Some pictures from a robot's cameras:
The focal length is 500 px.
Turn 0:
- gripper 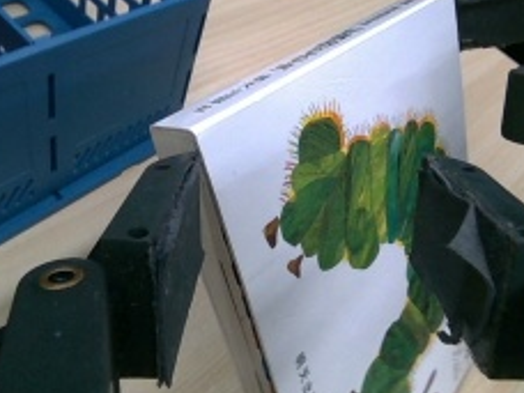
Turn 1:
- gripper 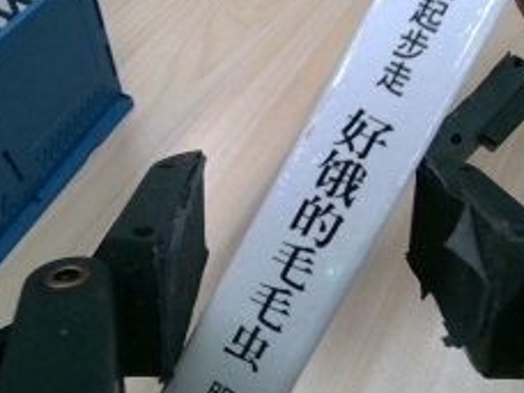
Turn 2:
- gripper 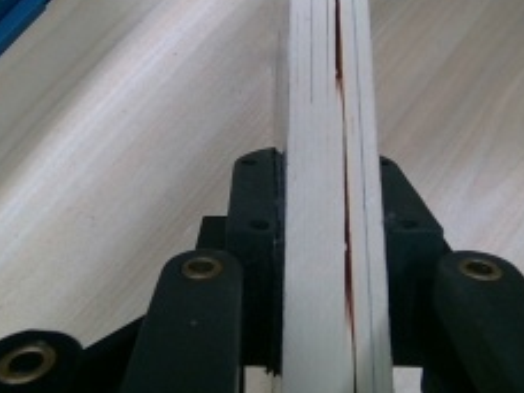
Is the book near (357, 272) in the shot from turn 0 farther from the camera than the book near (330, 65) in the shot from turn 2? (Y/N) Y
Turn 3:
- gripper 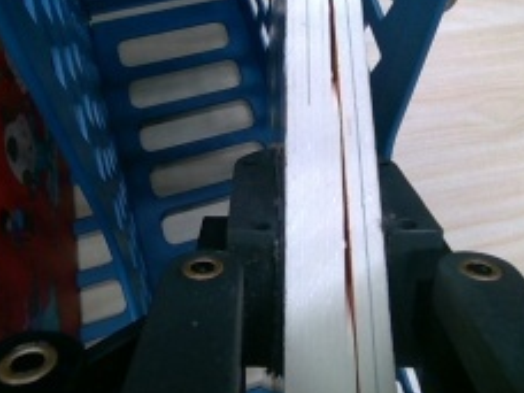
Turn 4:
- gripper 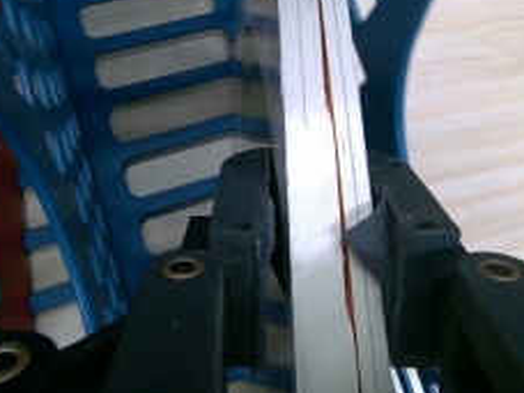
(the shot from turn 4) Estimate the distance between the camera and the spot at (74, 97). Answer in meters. 0.204m
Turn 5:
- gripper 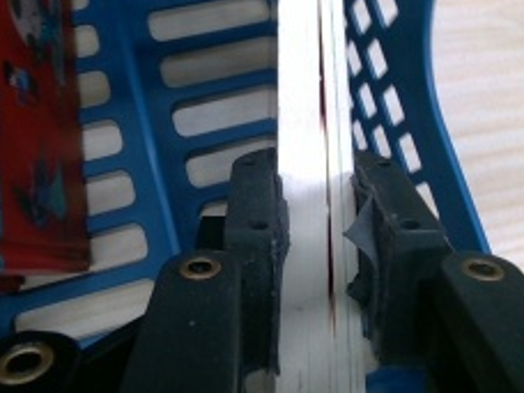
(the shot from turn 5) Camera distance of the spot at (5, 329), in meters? 0.201m
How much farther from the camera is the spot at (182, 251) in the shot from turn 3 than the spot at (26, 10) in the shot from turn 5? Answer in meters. 0.065m
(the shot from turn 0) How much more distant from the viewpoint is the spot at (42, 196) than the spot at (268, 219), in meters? 0.131m
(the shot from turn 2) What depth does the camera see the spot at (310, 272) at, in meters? 0.073m
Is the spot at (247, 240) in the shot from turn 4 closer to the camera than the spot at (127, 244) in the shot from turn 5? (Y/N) Y
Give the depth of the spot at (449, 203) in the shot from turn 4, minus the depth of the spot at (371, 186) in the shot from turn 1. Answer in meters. 0.147m
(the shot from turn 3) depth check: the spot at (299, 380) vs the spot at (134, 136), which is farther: the spot at (134, 136)
